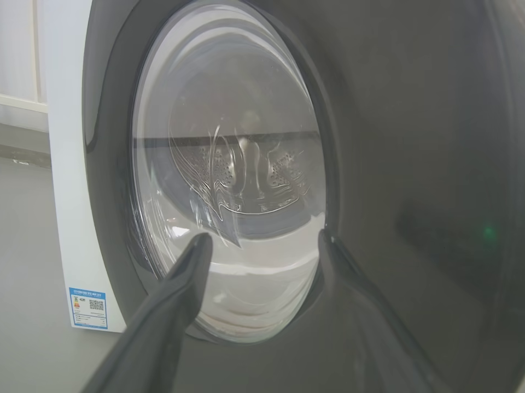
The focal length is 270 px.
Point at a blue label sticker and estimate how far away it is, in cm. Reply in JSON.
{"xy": [89, 310], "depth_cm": 50.0}
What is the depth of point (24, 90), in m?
1.060
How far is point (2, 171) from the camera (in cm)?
98.9
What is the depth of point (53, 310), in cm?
55.6
